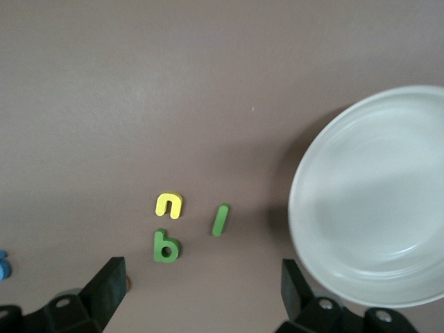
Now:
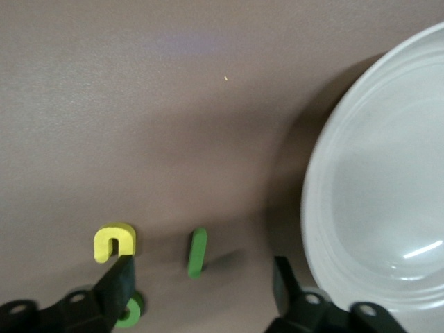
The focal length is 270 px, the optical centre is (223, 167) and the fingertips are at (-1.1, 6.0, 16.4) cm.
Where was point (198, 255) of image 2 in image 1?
[220, 222]
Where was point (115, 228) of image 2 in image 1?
[171, 194]
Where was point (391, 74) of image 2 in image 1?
[361, 117]
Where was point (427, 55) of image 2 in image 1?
[388, 107]
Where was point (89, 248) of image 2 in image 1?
[154, 204]
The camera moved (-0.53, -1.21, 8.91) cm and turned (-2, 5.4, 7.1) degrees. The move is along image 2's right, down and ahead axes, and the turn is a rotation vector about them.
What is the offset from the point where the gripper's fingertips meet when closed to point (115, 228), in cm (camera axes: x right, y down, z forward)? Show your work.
Same point in image 1: (171, 194)
Lens distortion: small
Corrected for the turn = (171, 194) rotated by (2, -5.4, -7.1) degrees = (148, 193)
Disparity in y = 193 − 228 = -35 px
Pixels from centre = 193 − 167 = 26 px
Depth = (focal length × move down − pixels from centre × move ahead) / disparity = (270 × (-1.21) − 26 × 8.91) / (-35) = (-326.7 − 231.66) / (-35) = -558.36 / (-35) = 16.0 cm
Right of the camera = (x − centre x) × depth / focal length = (115 − 223) × 16.0 / 270 = -6.4 cm
Down from the camera = (y − centre y) × depth / focal length = (228 − 167) × 16.0 / 270 = 3.6 cm
From the fingertips = (right, down, depth) − fingertips = (-6.4, 3.6, 16.0) − (-1.1, 6.0, 16.4) = (-5.3, -2.4, -0.4) cm
Would the fingertips close on that exact spot? no
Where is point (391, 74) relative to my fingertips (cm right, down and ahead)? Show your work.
Same point in image 1: (361, 117)
Lens distortion: small
Corrected for the turn = (361, 117) rotated by (2, -5.4, -7.1) degrees = (324, 95)
Disparity in x = 324 − 391 = -67 px
Pixels from centre = 324 − 223 = 101 px
Depth = (focal length × move right − pixels from centre × move ahead) / disparity = (270 × (-0.53) − 101 × 8.91) / (-67) = (-143.1 − 899.91) / (-67) = -1043.01 / (-67) = 15.6 cm
Right of the camera ≈ 9.9 cm
Down from the camera ≈ -5.4 cm
From the fingertips = (right, down, depth) − fingertips = (9.9, -5.4, 15.6) − (-1.1, 6.0, 16.4) = (11.0, -11.4, -0.8) cm
Would the fingertips close on that exact spot? no
